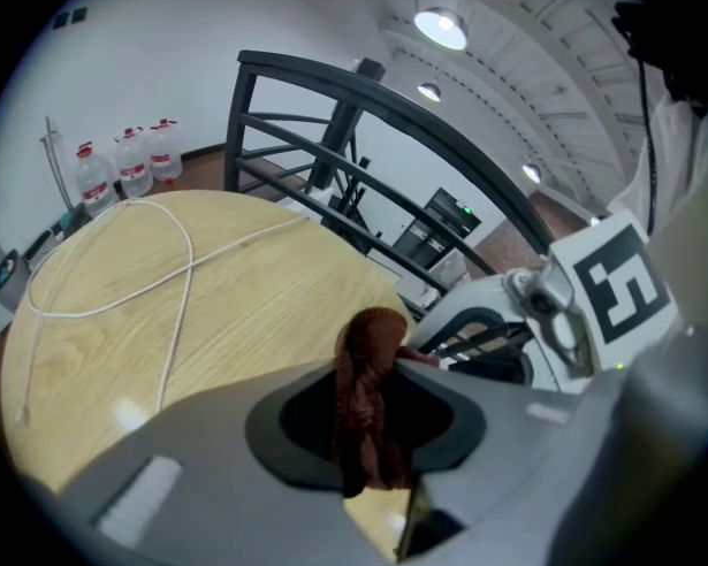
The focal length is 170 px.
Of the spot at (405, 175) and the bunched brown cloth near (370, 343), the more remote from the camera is the spot at (405, 175).
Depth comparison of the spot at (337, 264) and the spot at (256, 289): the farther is the spot at (337, 264).
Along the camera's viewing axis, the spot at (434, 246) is 477.3 centimetres out.
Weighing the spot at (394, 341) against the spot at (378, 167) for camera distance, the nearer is the spot at (394, 341).
